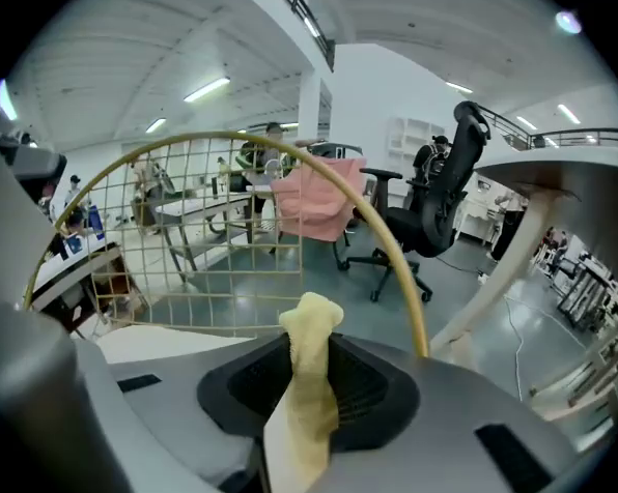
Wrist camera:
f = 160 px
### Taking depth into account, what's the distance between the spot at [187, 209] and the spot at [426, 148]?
roughly 284.8 centimeters

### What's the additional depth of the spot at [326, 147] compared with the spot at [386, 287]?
roughly 73.8 centimeters

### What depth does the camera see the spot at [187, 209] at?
roughly 86.6 centimeters

